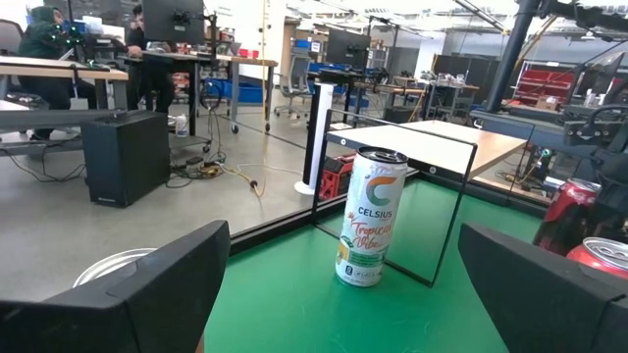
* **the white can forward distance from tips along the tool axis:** 204 mm
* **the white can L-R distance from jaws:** 43 mm to the right
